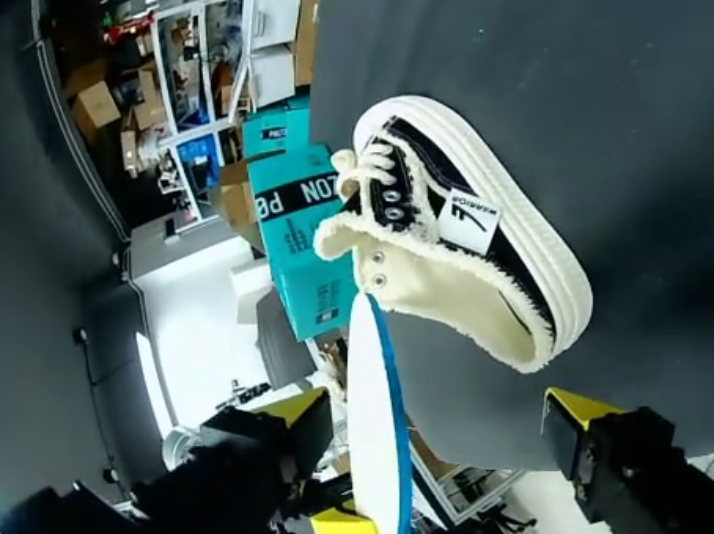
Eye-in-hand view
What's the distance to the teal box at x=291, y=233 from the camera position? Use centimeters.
It's 47.2 cm away.
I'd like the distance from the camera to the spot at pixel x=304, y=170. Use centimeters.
53.3 cm or so.
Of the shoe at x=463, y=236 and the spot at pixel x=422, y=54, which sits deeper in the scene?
I think the spot at pixel x=422, y=54.
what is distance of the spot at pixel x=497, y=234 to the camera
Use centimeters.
About 17.8 cm from the camera.
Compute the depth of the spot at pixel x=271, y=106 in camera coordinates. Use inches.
It's 62.4 in away.
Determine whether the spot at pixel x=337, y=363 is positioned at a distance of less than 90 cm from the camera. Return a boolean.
False
